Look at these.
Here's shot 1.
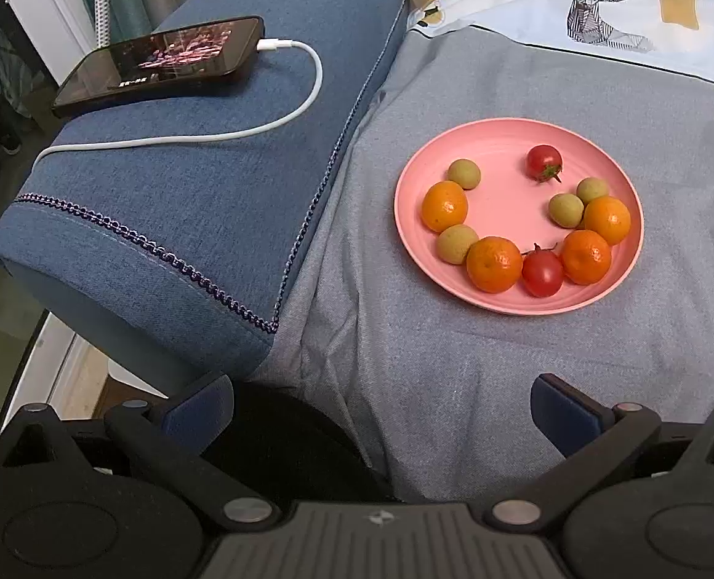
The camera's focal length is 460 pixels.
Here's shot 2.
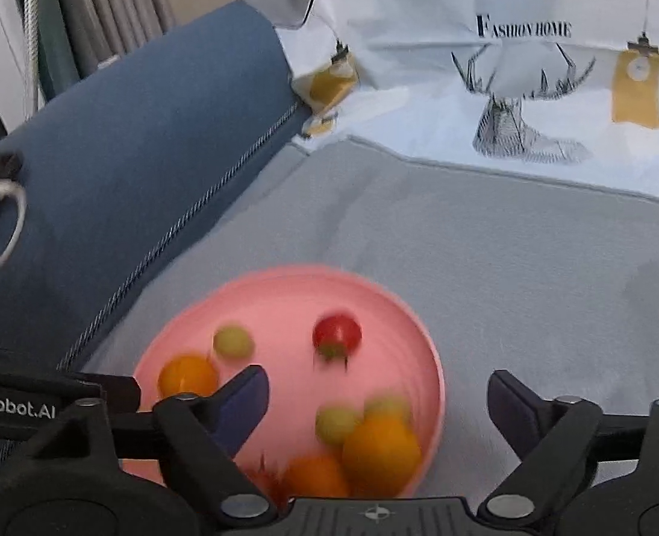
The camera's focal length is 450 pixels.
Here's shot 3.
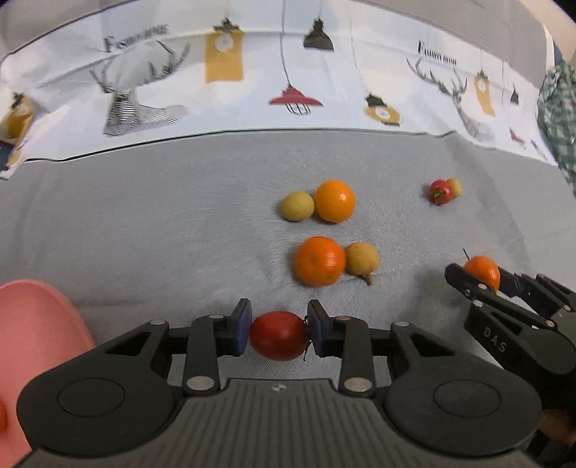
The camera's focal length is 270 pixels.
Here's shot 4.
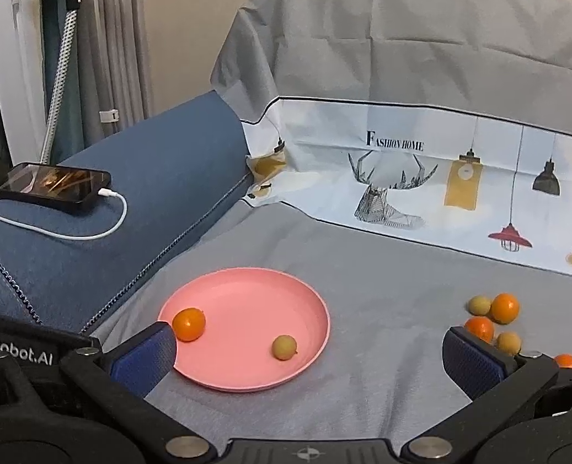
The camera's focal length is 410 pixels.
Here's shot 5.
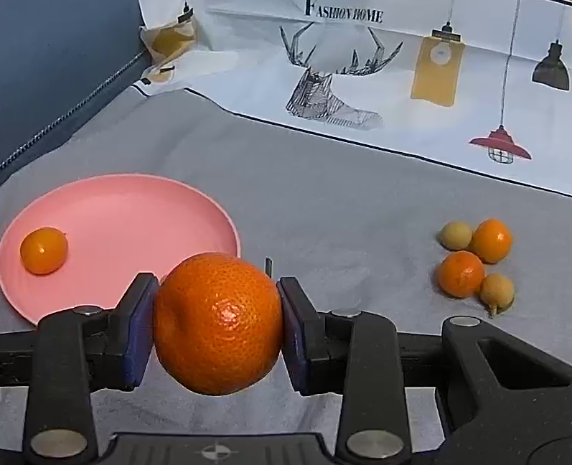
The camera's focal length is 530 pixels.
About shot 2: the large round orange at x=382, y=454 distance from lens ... 7.6 in
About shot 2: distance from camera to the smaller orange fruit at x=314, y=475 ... 7.7 in
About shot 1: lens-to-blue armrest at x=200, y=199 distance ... 9.2 in
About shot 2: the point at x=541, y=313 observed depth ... 10.7 in
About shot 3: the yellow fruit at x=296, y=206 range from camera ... 9.0 in
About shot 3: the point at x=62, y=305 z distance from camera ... 5.6 in
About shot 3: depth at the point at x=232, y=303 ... 7.5 in
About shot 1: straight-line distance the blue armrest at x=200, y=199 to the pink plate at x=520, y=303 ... 8.5 in
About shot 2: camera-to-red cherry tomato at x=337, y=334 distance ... 10.5 in
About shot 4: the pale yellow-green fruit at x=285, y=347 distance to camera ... 16.5 in
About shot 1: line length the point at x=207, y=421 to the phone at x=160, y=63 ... 9.8 in
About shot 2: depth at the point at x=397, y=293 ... 12.3 in
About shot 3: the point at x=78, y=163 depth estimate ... 9.7 in
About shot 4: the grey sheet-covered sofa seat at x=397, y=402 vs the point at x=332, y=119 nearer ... the grey sheet-covered sofa seat at x=397, y=402
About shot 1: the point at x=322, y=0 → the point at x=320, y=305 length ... 10.4 in
